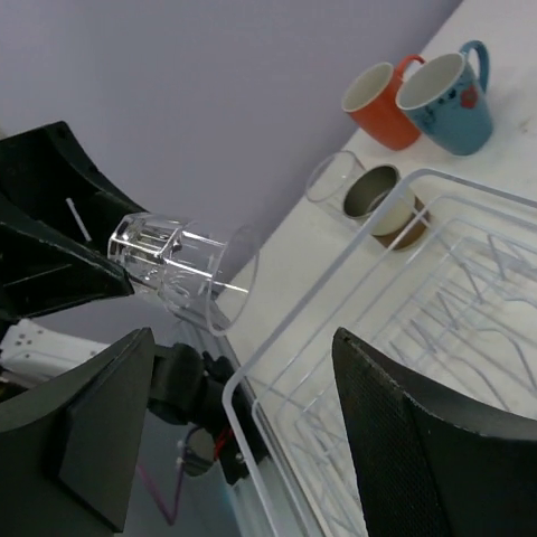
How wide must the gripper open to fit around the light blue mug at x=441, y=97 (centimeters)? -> 10.8 cm
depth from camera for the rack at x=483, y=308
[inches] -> 16.4 in
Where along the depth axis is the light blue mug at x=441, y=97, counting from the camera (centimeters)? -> 46.8 cm
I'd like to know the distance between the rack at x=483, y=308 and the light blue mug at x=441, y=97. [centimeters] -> 22.8 cm
